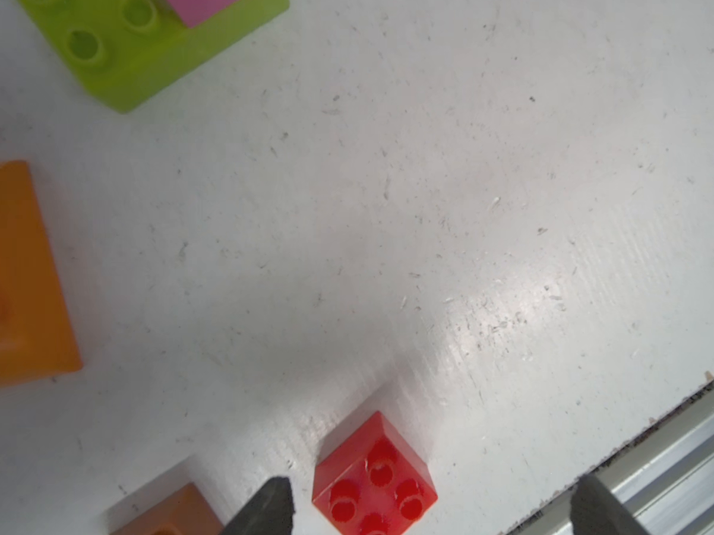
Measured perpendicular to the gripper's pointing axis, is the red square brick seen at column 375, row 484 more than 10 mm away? Yes.
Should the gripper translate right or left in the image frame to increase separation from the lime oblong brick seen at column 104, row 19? Right.
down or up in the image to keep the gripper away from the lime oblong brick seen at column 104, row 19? Down.
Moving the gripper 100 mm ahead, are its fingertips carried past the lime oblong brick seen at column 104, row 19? Yes.
